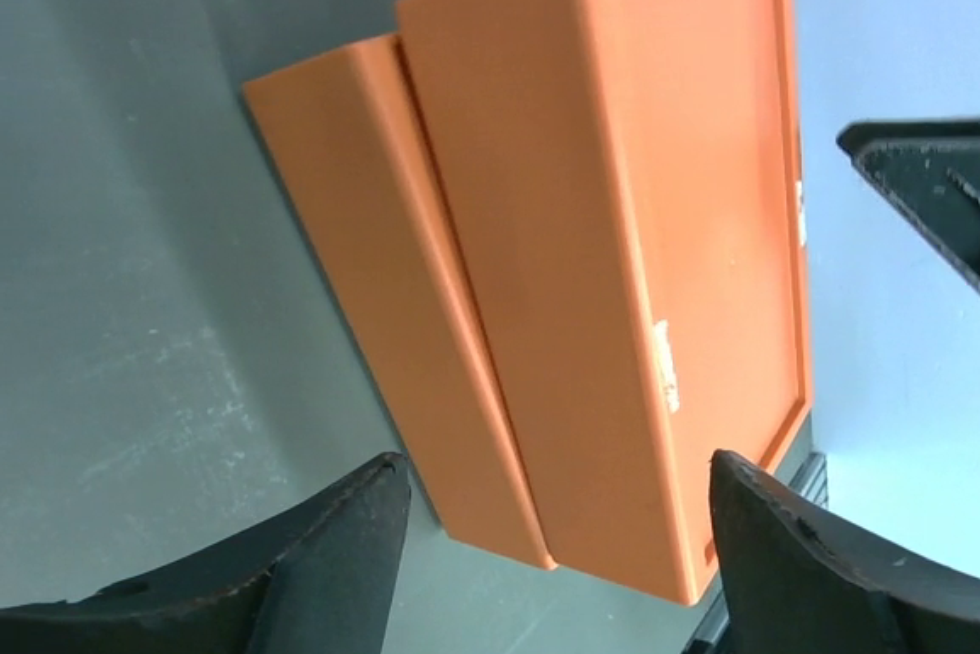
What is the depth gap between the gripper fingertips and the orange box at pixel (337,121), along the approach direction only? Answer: 13.2 centimeters
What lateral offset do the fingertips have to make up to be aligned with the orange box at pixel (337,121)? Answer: Left by 7.6 centimeters
